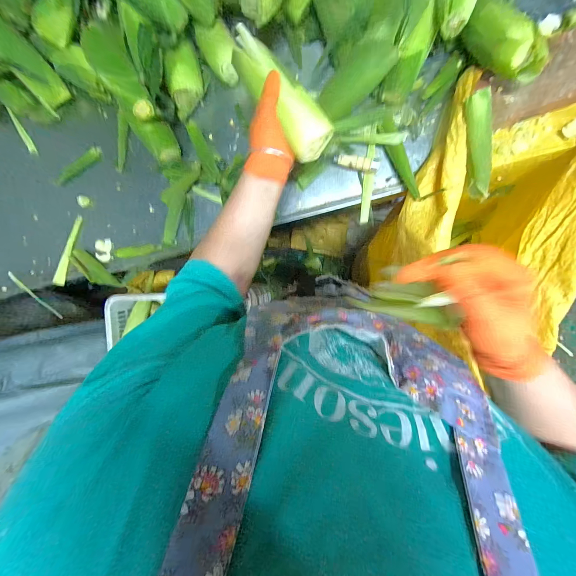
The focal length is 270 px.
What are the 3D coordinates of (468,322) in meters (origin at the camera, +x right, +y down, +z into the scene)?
(0.148, 0.028, 0.219)

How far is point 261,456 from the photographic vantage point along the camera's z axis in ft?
0.538

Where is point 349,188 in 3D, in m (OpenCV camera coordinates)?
(0.135, -0.217, 0.585)

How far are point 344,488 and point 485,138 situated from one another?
58.6cm

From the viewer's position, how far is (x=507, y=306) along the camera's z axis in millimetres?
210

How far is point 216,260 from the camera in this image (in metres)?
0.370

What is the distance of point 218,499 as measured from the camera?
146 millimetres

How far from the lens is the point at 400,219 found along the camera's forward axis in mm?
562

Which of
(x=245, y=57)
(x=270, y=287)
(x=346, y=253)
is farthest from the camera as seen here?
(x=270, y=287)

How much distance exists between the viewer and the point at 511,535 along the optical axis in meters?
0.156

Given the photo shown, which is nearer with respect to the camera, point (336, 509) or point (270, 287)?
point (336, 509)

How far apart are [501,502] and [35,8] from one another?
0.991m

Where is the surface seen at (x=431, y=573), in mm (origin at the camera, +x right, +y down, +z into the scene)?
(75, 149, 140)

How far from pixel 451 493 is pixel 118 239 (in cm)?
78.0

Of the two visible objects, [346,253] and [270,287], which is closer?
[346,253]

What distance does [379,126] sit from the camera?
0.546 m

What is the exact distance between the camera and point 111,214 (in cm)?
67.0

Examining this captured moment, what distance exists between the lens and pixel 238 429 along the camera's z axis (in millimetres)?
173

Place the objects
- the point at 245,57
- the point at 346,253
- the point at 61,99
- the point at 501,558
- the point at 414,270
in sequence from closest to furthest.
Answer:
1. the point at 501,558
2. the point at 414,270
3. the point at 245,57
4. the point at 61,99
5. the point at 346,253

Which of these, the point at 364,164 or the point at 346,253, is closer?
the point at 364,164

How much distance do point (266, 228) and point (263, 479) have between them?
12.41 inches

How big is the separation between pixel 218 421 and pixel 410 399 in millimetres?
153

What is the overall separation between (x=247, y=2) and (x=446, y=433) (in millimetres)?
676
